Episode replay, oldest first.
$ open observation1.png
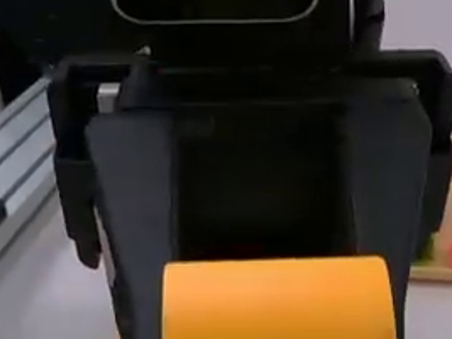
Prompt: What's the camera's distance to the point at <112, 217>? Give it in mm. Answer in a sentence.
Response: The camera is 132 mm from the point at <112, 217>.

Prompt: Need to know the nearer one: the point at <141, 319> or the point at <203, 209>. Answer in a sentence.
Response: I'd say the point at <141, 319>.

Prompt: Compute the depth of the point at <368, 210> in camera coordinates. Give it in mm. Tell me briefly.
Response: Maybe 133 mm.

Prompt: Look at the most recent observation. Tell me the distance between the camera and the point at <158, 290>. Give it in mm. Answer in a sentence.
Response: The point at <158, 290> sits about 124 mm away.

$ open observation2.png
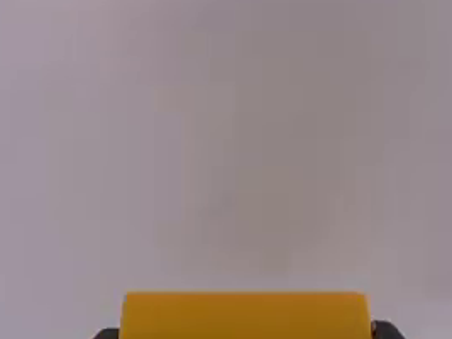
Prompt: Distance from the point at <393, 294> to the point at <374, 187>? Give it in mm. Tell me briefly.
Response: Somewhere around 33 mm.

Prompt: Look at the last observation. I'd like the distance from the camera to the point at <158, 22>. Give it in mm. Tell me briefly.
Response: Depth: 145 mm.

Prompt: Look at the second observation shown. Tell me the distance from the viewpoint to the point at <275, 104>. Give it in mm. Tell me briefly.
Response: Approximately 154 mm.

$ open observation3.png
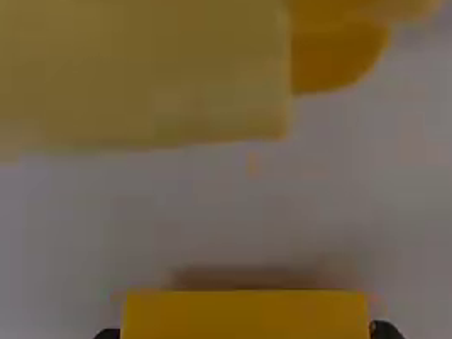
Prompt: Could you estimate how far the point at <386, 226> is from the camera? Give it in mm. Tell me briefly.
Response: Depth: 88 mm.

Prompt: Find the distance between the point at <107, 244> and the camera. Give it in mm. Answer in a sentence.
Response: The point at <107, 244> sits about 91 mm away.

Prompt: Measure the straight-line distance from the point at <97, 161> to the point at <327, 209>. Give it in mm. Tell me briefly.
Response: About 30 mm.

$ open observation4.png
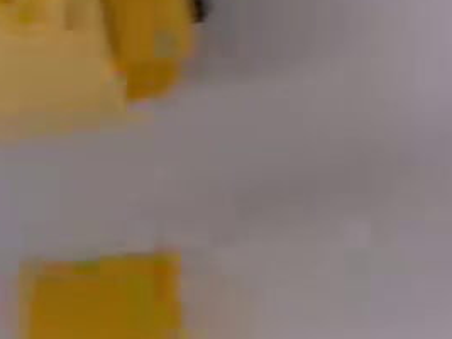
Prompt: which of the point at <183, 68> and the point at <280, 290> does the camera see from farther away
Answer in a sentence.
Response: The point at <280, 290> is the more distant one.

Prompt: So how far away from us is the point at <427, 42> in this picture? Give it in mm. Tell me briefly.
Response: Depth: 118 mm.

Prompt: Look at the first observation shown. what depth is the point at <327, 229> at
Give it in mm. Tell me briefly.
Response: Depth: 171 mm.

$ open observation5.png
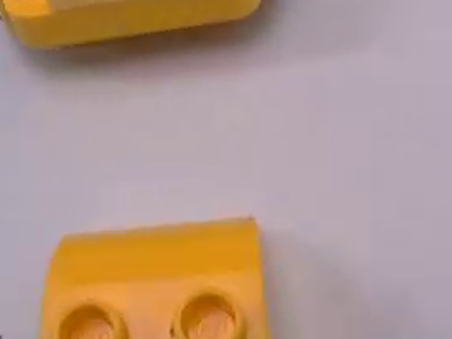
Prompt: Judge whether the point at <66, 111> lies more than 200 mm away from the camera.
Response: Nope.

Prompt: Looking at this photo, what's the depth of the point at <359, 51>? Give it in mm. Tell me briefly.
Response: About 141 mm.

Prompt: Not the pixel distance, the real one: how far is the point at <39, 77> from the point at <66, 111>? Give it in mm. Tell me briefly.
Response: Around 12 mm, point to point.

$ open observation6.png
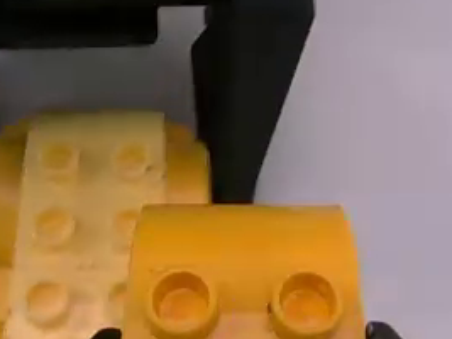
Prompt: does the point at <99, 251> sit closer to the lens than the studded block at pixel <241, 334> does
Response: Nope.

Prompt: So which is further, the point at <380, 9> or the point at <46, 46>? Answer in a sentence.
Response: The point at <380, 9> is further away.

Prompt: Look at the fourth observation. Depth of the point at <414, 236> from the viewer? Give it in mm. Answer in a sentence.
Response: The camera is 138 mm from the point at <414, 236>.

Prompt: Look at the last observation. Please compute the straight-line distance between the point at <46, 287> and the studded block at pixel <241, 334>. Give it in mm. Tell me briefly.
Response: ~62 mm

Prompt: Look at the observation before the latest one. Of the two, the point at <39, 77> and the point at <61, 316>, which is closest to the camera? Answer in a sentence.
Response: The point at <61, 316> is the nearer one.

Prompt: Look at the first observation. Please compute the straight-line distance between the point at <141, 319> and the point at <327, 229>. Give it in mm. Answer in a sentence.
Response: My estimate is 66 mm.

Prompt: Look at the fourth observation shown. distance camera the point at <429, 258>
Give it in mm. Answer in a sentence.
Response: Its depth is about 141 mm.

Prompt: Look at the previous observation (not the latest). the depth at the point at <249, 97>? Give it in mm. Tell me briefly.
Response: Estimated at 137 mm.

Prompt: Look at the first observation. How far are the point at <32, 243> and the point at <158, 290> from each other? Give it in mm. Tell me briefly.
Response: ~481 mm

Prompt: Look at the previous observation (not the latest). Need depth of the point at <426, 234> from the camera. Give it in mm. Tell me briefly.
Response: Around 118 mm.

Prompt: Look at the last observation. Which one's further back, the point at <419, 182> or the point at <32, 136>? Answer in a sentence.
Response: The farther one is the point at <419, 182>.

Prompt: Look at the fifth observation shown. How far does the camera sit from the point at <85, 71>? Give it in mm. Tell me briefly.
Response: 144 mm or so.

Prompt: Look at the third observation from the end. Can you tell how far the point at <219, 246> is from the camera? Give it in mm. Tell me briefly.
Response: Somewhere near 135 mm.

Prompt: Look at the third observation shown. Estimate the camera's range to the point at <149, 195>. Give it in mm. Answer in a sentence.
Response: Its depth is about 86 mm.

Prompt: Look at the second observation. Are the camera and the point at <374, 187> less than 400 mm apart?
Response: Yep.

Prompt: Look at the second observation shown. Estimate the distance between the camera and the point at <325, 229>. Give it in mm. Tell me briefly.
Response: 169 mm from the camera.

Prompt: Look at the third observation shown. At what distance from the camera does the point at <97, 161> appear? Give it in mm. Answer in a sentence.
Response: The depth is 82 mm.

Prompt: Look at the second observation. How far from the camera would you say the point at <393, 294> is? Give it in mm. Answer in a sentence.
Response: It's roughly 177 mm from the lens.

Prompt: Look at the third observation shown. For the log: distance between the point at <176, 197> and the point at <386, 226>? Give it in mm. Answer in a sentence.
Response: The distance is about 28 mm.

